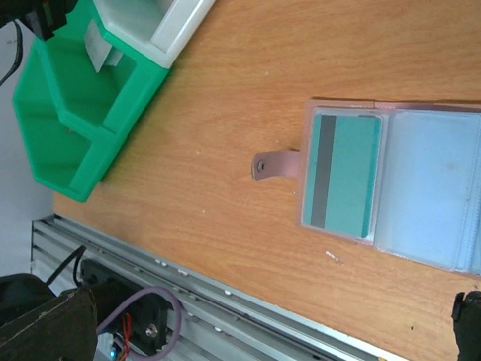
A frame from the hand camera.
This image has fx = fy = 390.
Compared with the spot now at the image centre, does the green compartment tray at (77, 112) slip out of the picture later or earlier when the camera turns left?
Later.
Which side should I shove the green compartment tray at (77, 112) from, right or left, so it slides out of the frame across the more distant side edge?
Left.
